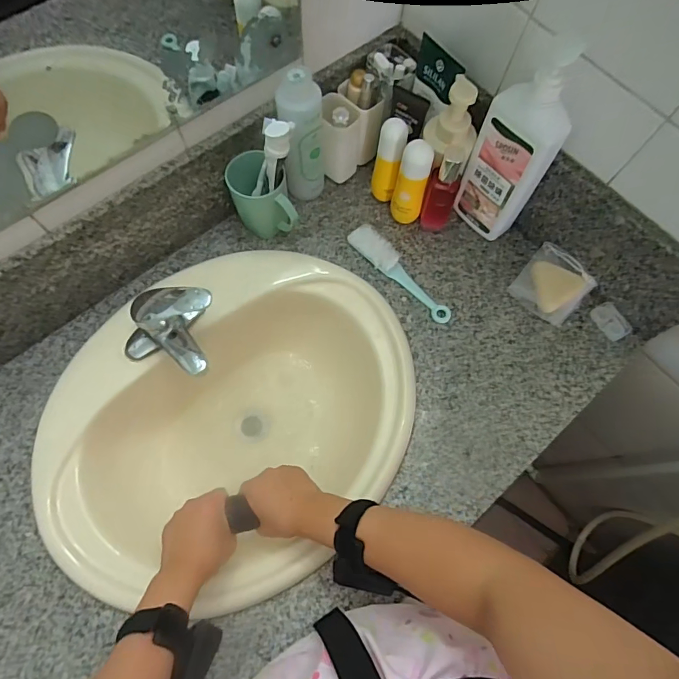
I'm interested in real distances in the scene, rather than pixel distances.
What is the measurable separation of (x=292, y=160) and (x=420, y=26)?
0.28 meters

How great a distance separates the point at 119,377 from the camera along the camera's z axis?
0.62 meters

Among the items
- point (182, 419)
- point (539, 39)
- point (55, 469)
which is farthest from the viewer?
point (182, 419)

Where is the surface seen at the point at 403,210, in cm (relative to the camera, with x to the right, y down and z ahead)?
(10.1, -20.1, 68.3)

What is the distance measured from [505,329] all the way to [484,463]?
0.20 metres

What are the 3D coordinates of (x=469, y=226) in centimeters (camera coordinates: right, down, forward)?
(21.3, -18.6, 71.7)

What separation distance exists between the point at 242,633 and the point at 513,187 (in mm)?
663

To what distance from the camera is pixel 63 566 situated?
0.53m

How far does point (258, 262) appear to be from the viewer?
2.245ft

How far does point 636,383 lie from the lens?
0.78 m

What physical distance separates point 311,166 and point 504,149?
276mm

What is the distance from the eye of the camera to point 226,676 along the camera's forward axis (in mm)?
509

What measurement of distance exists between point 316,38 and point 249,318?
17.91 inches

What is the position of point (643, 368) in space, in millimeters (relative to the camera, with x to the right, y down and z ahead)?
(525, 49, 753)

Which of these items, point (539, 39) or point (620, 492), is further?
point (620, 492)

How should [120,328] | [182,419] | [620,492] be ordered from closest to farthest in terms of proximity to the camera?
[120,328] < [182,419] < [620,492]

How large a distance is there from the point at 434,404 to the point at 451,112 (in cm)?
39.9

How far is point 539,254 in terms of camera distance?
686mm

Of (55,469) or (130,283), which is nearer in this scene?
(55,469)

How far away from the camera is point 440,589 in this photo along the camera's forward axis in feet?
1.23

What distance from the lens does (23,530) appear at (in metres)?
0.56

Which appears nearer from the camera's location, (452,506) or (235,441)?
(452,506)

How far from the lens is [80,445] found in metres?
0.59
